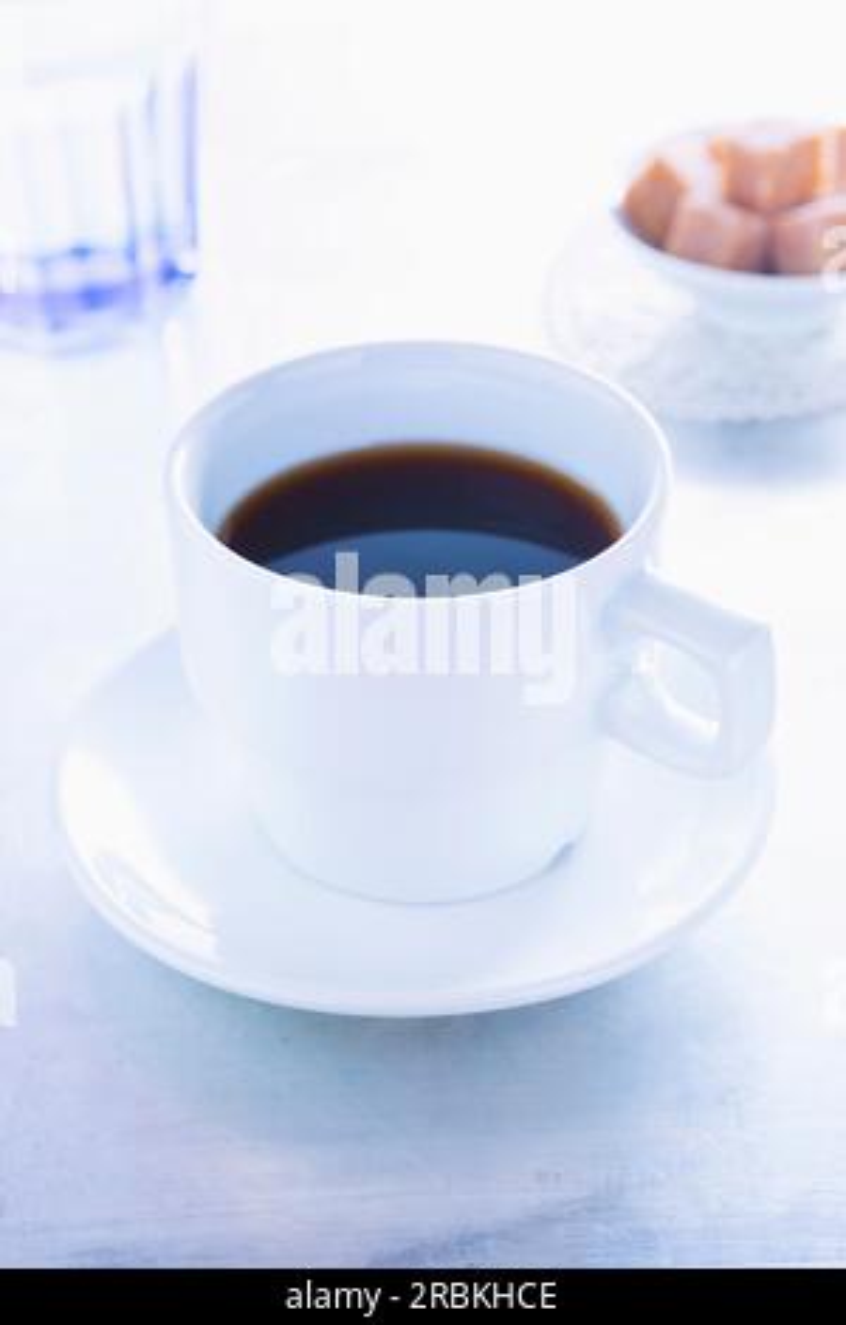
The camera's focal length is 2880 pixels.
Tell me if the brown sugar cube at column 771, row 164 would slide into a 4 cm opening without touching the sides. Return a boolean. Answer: true
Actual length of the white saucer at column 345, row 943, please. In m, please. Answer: 0.119
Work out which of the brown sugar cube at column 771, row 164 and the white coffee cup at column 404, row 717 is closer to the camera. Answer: white coffee cup
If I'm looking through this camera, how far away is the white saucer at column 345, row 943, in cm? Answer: 51.8
